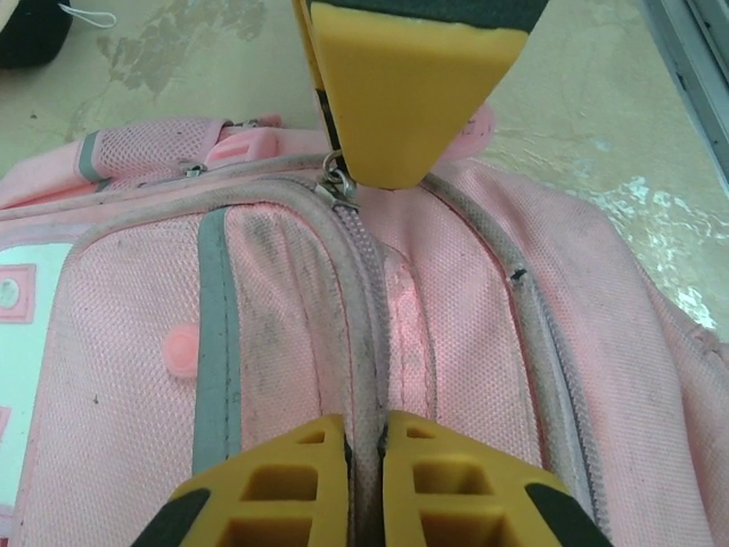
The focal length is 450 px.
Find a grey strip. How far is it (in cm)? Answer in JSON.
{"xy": [216, 443], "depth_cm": 11.7}
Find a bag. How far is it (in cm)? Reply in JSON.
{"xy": [183, 253], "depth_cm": 13.8}
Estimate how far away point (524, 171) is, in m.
0.234
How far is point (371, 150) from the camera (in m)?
0.081
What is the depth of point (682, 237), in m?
0.201
